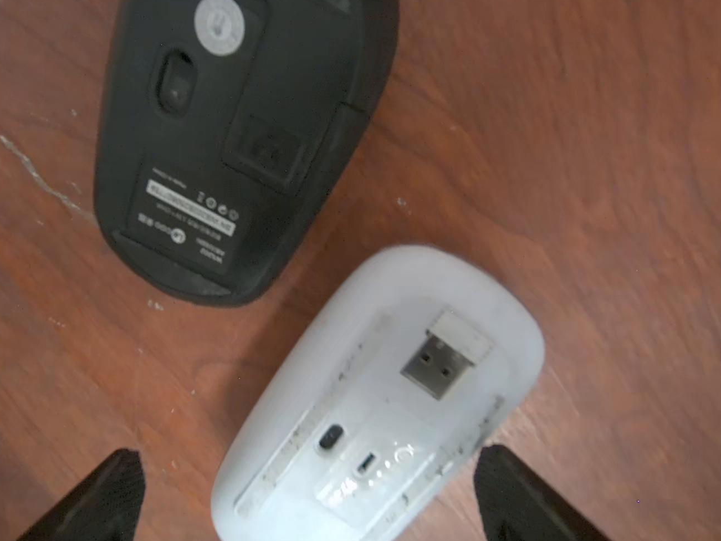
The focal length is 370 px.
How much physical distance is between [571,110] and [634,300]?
2.16 inches

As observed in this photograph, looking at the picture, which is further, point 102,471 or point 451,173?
point 451,173

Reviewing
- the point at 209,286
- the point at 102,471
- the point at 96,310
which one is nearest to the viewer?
the point at 102,471

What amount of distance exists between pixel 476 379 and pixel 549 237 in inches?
1.78

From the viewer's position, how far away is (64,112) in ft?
0.366

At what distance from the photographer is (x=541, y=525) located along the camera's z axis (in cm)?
8.5

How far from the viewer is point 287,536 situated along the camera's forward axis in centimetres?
11.6

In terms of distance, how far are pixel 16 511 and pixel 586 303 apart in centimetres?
24.2

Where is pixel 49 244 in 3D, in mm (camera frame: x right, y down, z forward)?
(-114, -9, 122)

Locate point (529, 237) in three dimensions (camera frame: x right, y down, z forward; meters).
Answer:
(0.049, -0.009, 0.117)

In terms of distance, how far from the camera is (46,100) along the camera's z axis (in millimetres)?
111

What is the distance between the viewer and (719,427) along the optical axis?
0.129 metres

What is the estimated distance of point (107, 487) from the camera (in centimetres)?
7.3

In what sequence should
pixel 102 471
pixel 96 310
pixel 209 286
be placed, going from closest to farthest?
pixel 102 471
pixel 209 286
pixel 96 310

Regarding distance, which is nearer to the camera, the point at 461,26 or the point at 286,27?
the point at 286,27

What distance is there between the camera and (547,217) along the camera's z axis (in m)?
0.116

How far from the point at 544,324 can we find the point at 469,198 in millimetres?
43

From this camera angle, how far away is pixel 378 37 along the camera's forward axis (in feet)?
0.274

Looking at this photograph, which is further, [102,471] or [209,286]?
[209,286]

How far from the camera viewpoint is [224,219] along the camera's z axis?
0.093 metres

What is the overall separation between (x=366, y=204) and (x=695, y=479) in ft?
0.428

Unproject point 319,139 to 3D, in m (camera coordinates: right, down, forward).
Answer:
(-0.010, -0.029, 0.088)

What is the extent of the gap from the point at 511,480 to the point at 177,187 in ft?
0.350
